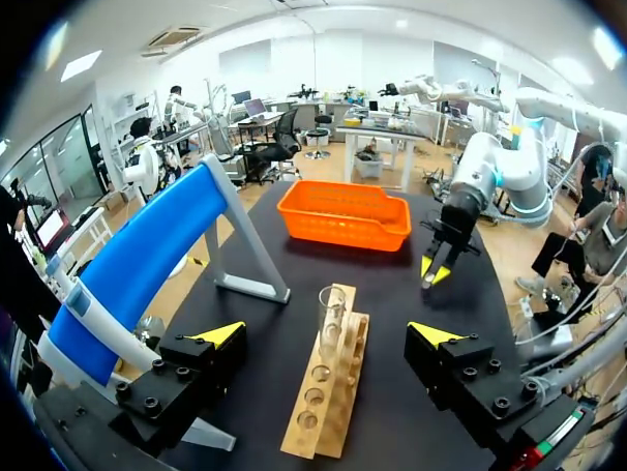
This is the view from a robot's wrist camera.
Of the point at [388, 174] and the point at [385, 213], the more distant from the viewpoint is the point at [388, 174].
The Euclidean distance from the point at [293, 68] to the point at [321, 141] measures 253 cm.
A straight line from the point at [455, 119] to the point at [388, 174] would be 240 cm long.
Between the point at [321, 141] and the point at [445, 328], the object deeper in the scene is the point at [321, 141].
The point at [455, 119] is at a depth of 317 cm.
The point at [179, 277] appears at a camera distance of 147 cm.
